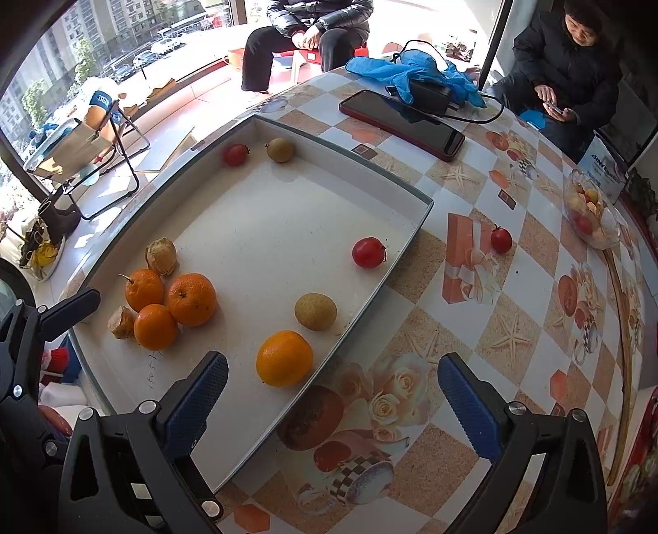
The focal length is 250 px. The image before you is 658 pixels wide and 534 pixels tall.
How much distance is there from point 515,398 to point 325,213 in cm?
23.5

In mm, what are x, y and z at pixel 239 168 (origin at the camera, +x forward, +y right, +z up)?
(232, -95, 116)

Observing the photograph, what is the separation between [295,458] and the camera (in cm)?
14.5

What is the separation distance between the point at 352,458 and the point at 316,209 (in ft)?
0.66

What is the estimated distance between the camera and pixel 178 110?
1.19m

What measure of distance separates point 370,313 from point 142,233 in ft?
0.73

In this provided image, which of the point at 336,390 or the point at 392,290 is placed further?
the point at 392,290

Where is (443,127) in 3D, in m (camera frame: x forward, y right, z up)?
(0.267, 0.148, 0.201)

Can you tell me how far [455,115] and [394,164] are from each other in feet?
0.62

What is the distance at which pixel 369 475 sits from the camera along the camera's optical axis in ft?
0.46

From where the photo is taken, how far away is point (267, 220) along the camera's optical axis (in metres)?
0.21

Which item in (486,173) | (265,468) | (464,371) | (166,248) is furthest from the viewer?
(486,173)

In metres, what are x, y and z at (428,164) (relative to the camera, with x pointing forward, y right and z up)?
(0.248, 0.108, 0.129)

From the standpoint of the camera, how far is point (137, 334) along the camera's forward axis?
0.455ft

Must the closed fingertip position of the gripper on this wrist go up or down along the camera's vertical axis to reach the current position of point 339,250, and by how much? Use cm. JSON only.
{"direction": "up", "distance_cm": 6.0}

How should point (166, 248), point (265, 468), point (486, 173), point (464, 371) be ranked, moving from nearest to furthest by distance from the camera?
point (464, 371)
point (265, 468)
point (166, 248)
point (486, 173)

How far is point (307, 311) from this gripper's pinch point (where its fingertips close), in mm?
42

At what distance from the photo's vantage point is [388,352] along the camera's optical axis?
17.5 cm

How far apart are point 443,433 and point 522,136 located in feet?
1.55

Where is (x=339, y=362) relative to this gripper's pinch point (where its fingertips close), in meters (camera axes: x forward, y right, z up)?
(0.043, 0.005, -0.021)

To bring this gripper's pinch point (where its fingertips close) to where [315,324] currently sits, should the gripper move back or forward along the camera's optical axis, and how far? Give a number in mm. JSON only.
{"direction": "forward", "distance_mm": 36}

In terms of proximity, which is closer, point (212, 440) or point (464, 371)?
point (464, 371)

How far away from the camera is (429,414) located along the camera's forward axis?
15.8 centimetres

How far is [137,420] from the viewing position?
55mm

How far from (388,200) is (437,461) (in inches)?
8.73

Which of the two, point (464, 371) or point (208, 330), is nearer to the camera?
point (464, 371)

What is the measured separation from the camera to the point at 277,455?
14.5 centimetres
